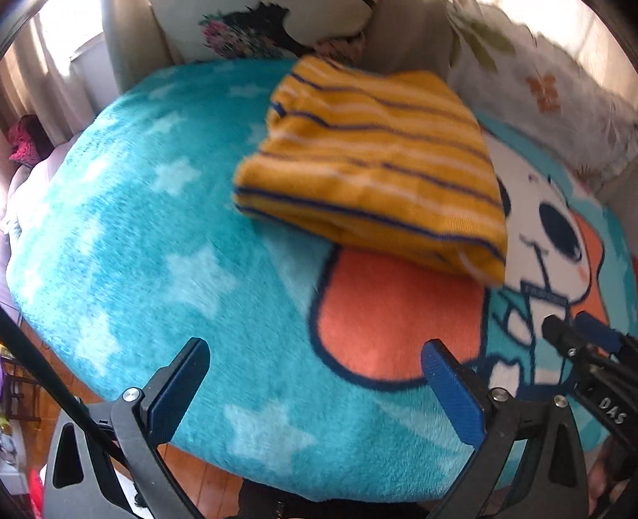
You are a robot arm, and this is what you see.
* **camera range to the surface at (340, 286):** 7 inches
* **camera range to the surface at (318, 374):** 6 inches
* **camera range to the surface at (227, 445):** 5 inches
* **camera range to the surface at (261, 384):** 5 inches
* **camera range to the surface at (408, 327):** 6 inches
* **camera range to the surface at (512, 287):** 7 inches
